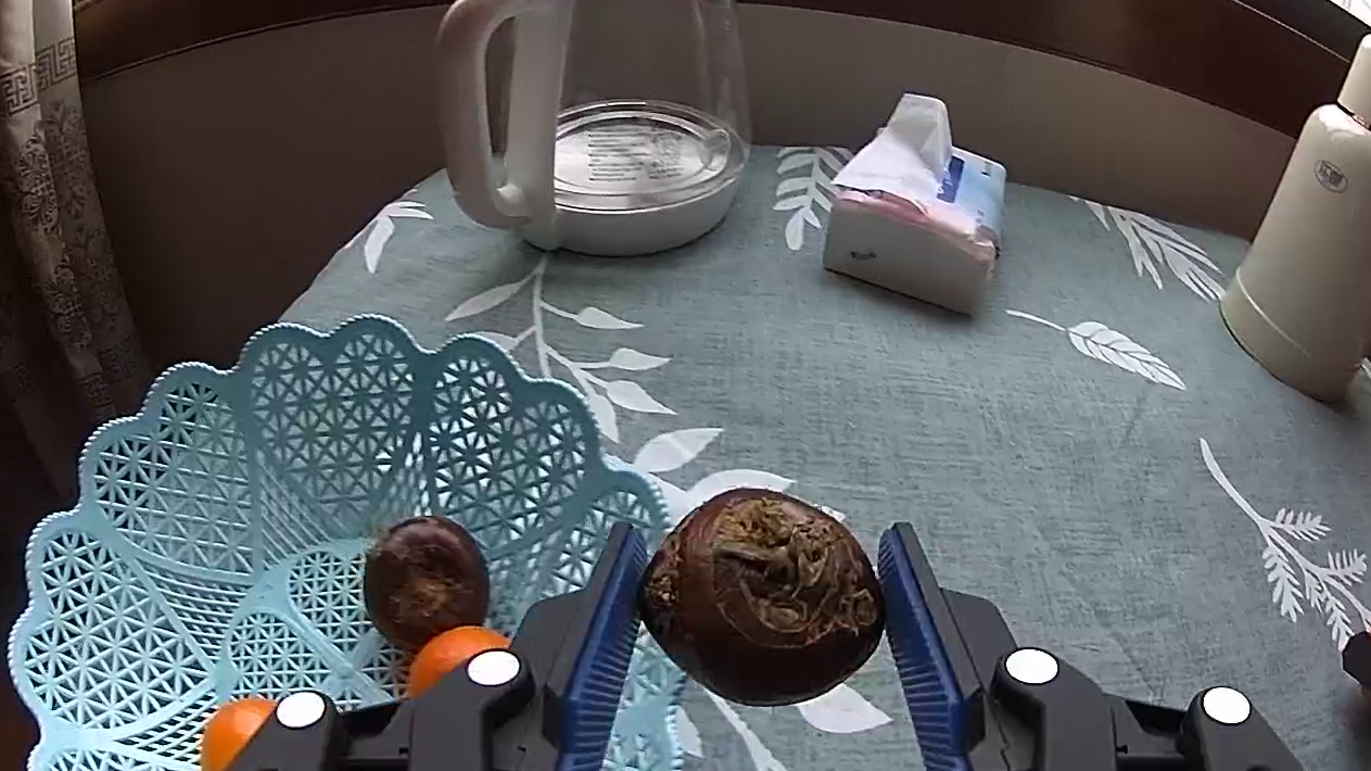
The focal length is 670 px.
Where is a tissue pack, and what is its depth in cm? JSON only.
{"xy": [917, 210], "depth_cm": 34.0}
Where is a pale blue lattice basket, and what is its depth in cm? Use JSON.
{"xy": [200, 577], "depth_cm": 16.3}
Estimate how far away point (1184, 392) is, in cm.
31.8
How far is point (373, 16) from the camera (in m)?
0.476
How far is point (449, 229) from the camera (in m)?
0.364
